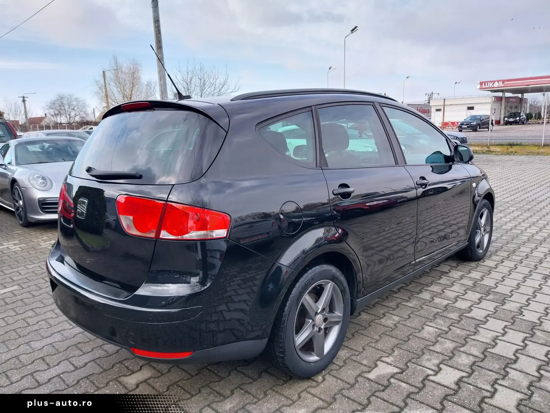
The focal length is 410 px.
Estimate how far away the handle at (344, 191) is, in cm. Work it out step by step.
Edges: (332, 192), (354, 189)
Physical size ≈ 12.3 cm
Size in pixels = √((354 − 332)² + (192 − 189)²) = 22 px
Depth = focal length × physical size ÷ size in pixels = 410 × 12.3 ÷ 22 = 229.2 cm
